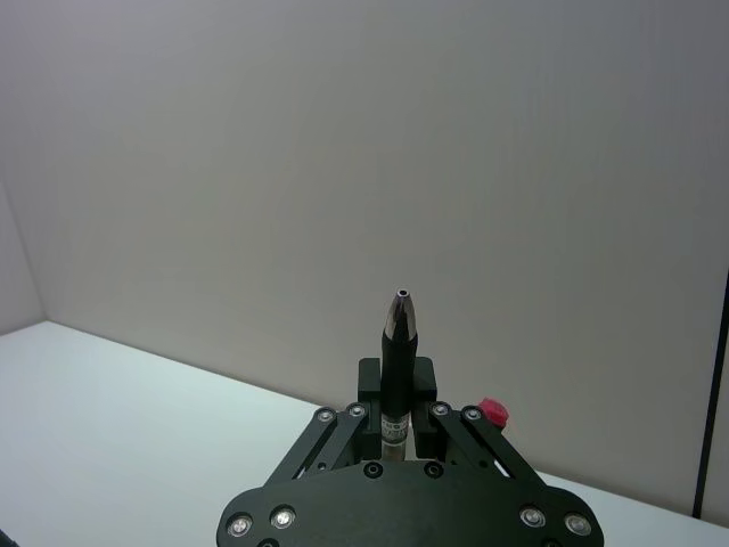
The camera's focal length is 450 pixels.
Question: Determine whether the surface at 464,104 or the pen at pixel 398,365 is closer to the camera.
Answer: Closer: the pen at pixel 398,365

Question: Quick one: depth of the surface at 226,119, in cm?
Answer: 43.7 cm from the camera.

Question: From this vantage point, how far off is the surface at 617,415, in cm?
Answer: It's 32.4 cm away.

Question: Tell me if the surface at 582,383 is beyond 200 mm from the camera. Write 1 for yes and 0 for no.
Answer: 1

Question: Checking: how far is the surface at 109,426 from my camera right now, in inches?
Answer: Close to 18.8 in.

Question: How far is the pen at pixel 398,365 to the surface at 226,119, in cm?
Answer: I get 37.3 cm.

